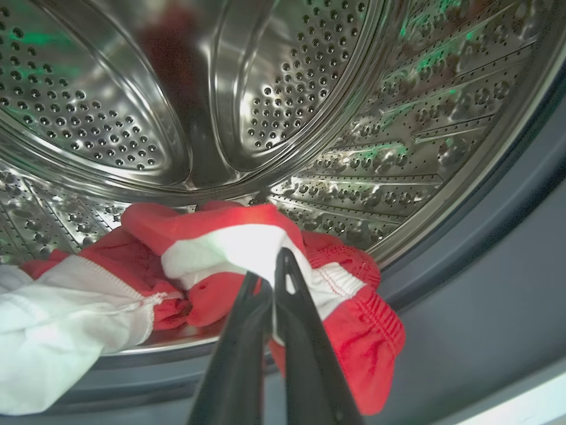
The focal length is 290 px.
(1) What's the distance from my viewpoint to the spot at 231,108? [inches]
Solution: Estimated at 15.3 inches.
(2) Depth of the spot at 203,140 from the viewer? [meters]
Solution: Somewhere near 0.401 meters.
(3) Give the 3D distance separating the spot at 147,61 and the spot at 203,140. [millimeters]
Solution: It's about 111 millimeters.
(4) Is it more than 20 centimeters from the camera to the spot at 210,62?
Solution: yes
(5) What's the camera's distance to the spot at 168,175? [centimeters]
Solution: Around 40.4 centimeters.
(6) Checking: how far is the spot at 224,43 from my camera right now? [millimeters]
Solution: Depth: 344 millimeters.
